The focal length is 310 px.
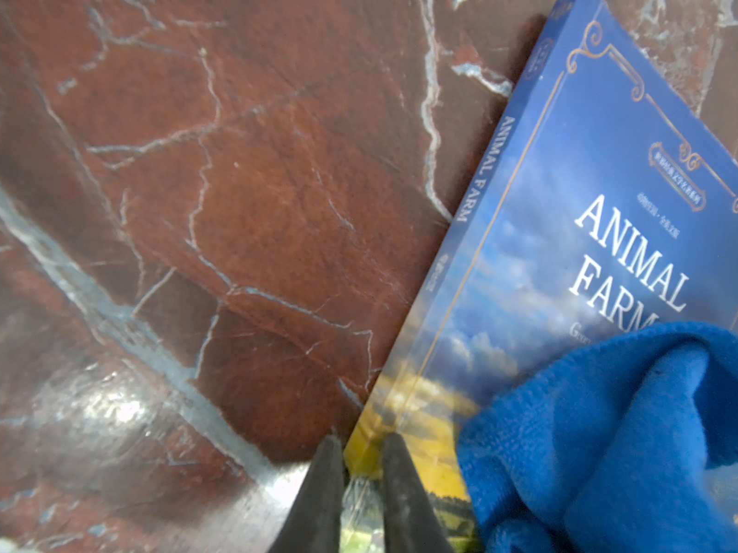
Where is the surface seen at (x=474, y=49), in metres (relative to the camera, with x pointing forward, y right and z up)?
(0.098, 0.033, 0.067)

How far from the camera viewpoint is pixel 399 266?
0.100 m

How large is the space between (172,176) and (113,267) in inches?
0.99

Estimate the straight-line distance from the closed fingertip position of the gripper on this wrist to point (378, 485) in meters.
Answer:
0.012

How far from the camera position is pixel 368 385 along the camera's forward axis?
10.2cm

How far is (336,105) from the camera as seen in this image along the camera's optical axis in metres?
0.086

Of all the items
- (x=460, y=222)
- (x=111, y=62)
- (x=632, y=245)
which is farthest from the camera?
(x=632, y=245)

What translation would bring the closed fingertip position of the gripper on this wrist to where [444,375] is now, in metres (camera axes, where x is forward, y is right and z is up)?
(0.004, 0.026, 0.020)

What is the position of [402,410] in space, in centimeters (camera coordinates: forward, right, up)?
(9.7, 1.0, -3.9)

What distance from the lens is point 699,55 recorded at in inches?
5.28

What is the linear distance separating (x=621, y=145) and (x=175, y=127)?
14.4 centimetres

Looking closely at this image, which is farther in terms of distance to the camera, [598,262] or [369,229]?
[598,262]

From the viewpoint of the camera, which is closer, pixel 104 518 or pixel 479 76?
pixel 104 518

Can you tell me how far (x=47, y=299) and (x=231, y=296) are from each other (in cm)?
3.9

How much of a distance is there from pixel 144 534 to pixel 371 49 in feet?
0.464

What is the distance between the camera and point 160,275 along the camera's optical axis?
77 millimetres

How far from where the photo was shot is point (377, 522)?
3.84 inches

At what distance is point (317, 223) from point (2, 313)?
2.92 inches

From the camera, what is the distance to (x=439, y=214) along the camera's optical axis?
102 mm

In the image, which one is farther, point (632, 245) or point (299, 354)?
point (632, 245)

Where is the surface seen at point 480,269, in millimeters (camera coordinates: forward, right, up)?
(99, 35, 2)

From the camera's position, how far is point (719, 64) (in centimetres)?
14.0

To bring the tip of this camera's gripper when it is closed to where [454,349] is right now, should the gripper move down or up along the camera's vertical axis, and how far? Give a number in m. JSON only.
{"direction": "up", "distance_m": 0.028}

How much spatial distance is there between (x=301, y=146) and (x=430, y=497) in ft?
0.365

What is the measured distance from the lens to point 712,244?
5.35 inches

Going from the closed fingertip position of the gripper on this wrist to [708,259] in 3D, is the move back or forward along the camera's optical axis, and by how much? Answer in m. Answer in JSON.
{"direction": "forward", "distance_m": 0.040}

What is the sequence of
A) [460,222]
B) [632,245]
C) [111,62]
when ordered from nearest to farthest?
[111,62] → [460,222] → [632,245]
